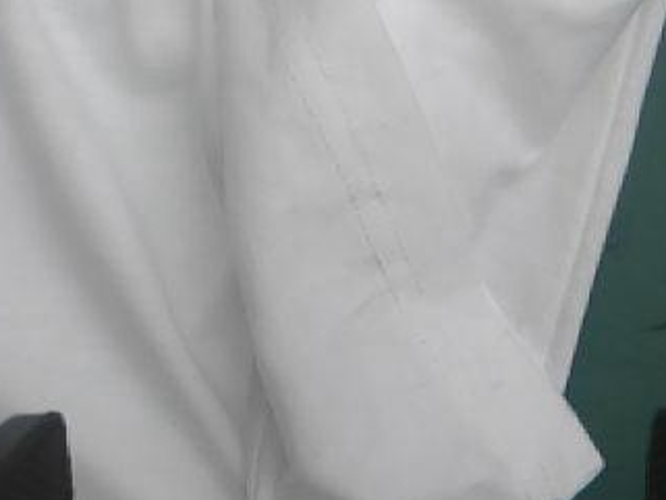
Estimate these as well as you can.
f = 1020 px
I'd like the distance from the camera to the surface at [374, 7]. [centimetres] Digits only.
22.6

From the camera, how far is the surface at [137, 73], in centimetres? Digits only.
23.9

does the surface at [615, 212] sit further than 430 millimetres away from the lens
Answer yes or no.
No.

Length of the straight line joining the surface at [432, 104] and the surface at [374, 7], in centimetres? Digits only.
2.6

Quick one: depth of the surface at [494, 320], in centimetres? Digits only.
23.9

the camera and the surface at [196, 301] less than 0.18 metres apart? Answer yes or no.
No.

